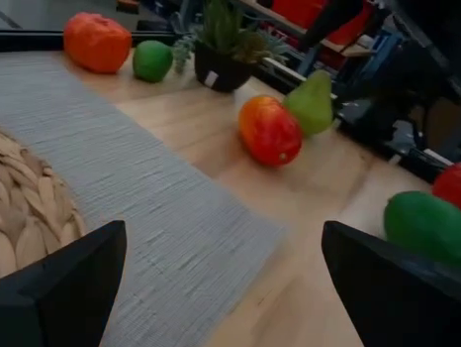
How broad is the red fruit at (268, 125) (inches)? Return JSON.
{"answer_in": 2}
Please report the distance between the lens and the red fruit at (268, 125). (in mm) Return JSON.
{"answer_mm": 347}
